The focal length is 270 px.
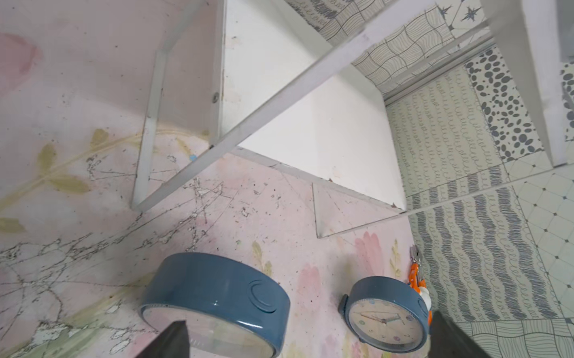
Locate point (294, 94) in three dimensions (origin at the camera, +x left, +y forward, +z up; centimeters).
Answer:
(-0.5, 14.0, 4.0)

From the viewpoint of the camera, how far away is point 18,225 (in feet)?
0.759

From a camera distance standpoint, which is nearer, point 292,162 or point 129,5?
point 292,162

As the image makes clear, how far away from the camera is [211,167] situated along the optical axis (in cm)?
36.9

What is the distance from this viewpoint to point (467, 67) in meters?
0.793

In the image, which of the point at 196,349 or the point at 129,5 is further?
the point at 129,5

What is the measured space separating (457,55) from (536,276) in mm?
610

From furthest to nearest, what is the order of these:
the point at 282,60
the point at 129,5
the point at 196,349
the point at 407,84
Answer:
the point at 407,84, the point at 129,5, the point at 196,349, the point at 282,60

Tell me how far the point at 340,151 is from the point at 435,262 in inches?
26.32

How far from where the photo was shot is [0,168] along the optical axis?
236mm

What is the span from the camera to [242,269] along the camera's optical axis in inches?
8.35

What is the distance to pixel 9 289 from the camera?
21.7 centimetres

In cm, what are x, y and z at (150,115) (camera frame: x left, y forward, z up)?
(15.6, 33.4, 6.9)

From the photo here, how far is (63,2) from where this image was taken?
0.311 metres

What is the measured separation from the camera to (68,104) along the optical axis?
28.2 cm

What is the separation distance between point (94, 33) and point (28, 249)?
0.727ft

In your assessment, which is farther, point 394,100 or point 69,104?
point 394,100

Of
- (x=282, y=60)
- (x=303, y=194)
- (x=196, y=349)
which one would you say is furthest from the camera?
(x=303, y=194)

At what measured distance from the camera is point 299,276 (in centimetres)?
41.1

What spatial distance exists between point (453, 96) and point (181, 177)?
2.893 ft

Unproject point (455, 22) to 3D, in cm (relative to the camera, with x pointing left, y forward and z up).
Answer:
(-46.0, 70.7, 39.9)

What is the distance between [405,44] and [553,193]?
1.699 ft

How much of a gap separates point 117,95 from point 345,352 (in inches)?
17.93
